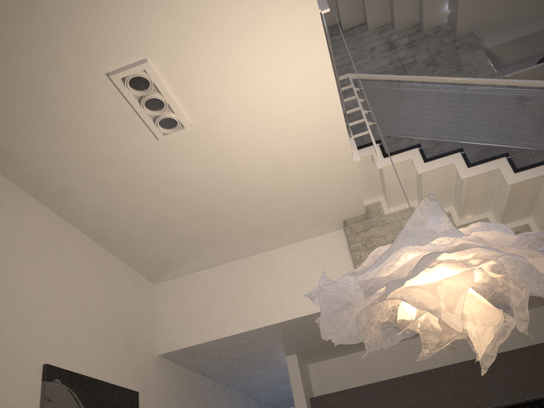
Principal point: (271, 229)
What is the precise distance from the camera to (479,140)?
3.81m

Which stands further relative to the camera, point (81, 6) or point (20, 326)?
point (20, 326)

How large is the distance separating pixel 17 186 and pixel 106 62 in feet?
4.60

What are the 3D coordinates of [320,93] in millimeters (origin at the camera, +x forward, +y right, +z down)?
(3293, 337, -953)

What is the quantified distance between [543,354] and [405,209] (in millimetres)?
2430

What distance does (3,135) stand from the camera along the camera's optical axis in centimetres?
313

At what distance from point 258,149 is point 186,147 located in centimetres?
56

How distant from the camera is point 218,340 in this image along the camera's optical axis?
4868mm

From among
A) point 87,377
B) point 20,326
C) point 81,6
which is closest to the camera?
point 81,6

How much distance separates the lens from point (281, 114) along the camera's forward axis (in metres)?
3.40

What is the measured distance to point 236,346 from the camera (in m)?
5.15

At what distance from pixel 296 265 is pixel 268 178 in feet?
4.20

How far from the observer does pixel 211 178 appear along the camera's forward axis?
3.90 metres

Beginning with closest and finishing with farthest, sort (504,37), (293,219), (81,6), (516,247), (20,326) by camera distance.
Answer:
1. (516,247)
2. (81,6)
3. (20,326)
4. (293,219)
5. (504,37)

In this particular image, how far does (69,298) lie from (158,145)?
1450 mm

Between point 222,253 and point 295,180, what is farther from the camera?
point 222,253

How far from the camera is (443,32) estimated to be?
5618mm

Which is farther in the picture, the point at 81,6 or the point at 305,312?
the point at 305,312

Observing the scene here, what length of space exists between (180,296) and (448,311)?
154 inches

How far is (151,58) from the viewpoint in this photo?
2.82 m

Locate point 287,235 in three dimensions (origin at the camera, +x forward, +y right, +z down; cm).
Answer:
(491, 16, 5)

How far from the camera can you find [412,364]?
5971 millimetres

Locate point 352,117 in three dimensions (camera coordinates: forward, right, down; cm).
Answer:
(542, 93, -130)
